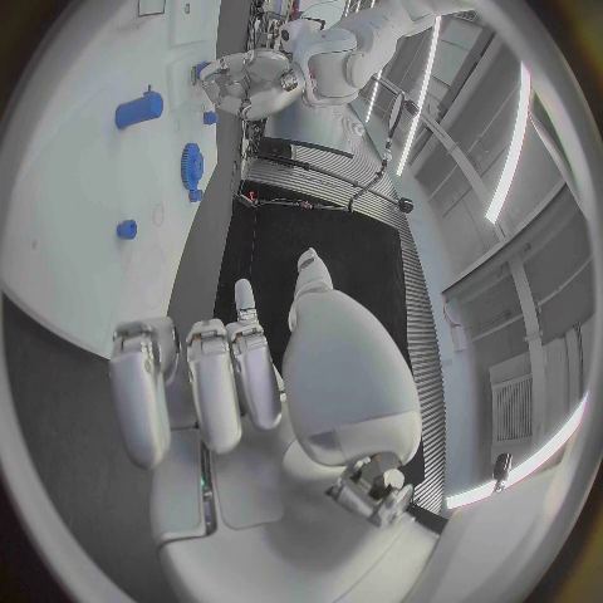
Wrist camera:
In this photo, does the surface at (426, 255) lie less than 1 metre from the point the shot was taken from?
No.
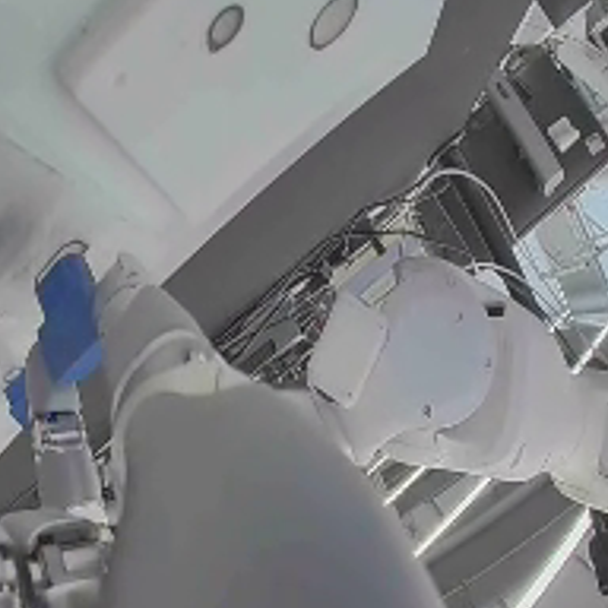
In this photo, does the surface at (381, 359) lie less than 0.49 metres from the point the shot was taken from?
Yes.
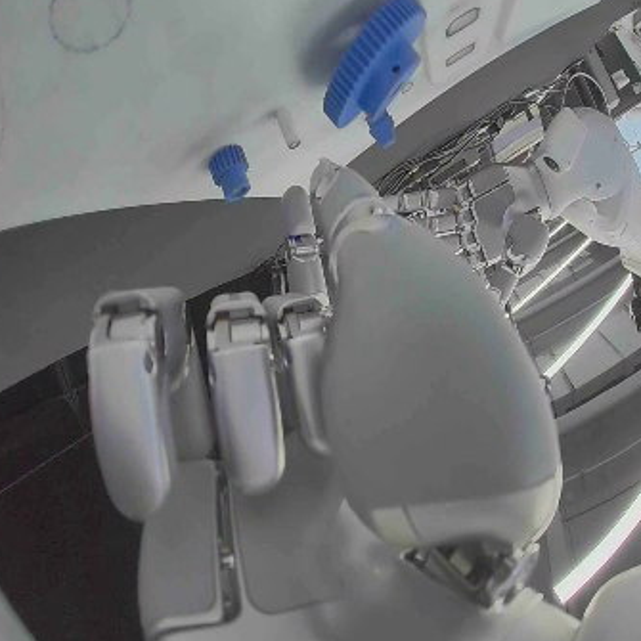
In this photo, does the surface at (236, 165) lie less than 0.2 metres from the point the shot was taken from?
Yes.
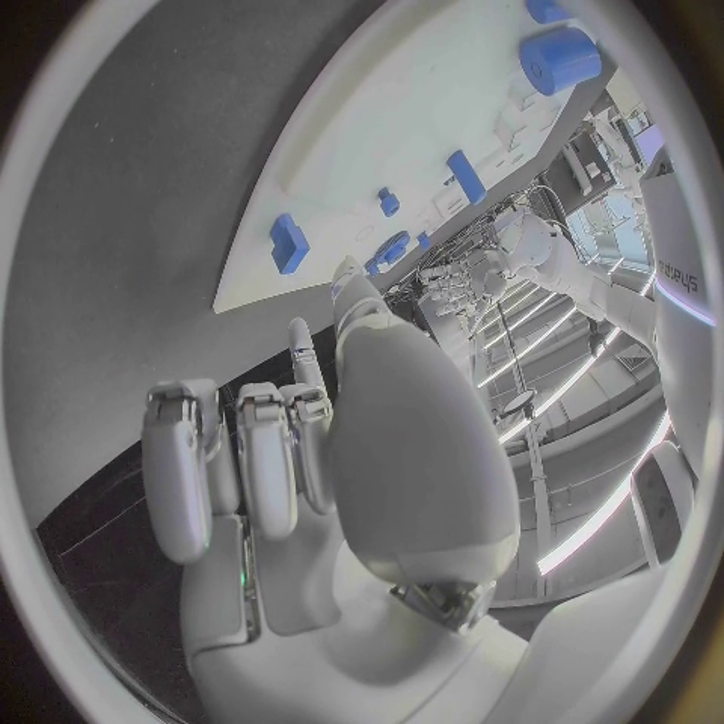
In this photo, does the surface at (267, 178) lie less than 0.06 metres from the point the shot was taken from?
No.
